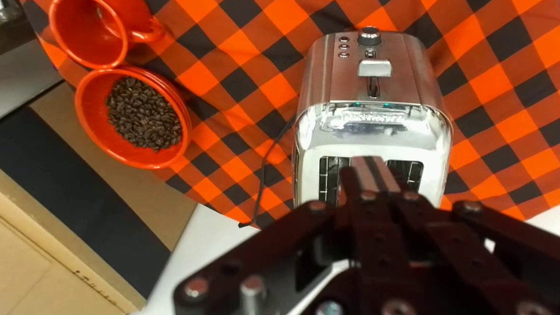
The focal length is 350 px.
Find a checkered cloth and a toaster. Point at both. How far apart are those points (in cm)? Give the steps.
Checkered cloth: at (510, 23), depth ≈ 43.6 cm
Toaster: at (370, 110), depth ≈ 33.4 cm
Difference across the image ≈ 22.4 cm
Depth difference = 43.6 - 33.4 = 10.2 cm
Total distance = sqrt(difference across the image^2 + depth difference^2) = sqrt(22.4^2 + 10.2^2) = 24.6 cm
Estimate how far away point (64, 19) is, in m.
0.428
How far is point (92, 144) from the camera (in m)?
0.924
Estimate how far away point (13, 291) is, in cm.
74.0
